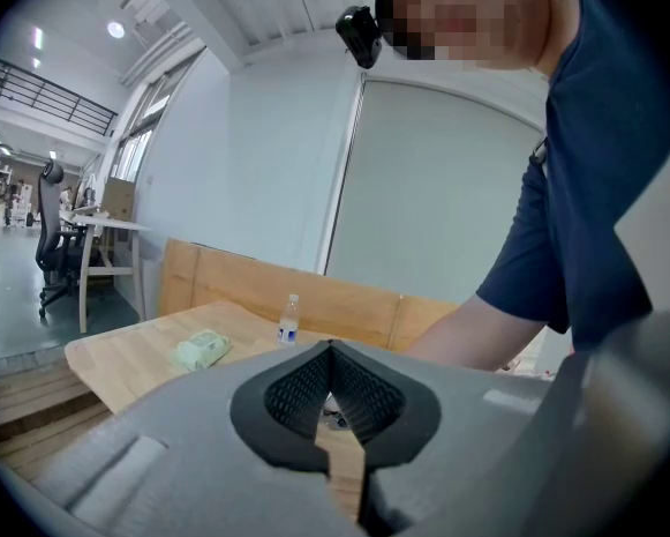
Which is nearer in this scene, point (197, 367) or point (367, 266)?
point (197, 367)

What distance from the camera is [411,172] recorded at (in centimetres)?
95.2

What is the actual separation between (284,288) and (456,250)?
104.0 cm

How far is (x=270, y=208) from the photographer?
3.142ft

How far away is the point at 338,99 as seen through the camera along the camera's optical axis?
835mm

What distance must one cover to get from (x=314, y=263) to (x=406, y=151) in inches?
36.64

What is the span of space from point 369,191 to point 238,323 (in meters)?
1.033

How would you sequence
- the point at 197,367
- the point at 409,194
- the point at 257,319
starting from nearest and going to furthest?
the point at 197,367 < the point at 257,319 < the point at 409,194

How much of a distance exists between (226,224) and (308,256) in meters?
0.620

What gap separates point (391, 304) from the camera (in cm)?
81.8

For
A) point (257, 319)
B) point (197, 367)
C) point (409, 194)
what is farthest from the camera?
point (409, 194)

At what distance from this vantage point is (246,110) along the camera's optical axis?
3.123ft

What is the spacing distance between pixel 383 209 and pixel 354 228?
0.211 meters

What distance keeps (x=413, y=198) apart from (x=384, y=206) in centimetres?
19.0

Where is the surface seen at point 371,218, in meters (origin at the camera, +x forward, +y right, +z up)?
(1.018, 0.226, 0.302)

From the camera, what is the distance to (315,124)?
34.49 inches

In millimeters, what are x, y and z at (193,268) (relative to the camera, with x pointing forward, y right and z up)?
(1007, -979, -14)

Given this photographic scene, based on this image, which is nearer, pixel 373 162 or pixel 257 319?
pixel 257 319

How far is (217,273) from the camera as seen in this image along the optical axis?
0.971m

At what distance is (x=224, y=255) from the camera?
960 millimetres

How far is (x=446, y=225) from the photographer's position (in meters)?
0.945

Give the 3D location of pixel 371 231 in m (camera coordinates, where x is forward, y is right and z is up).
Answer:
(1.023, 0.224, 0.223)

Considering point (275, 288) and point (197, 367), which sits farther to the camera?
point (275, 288)
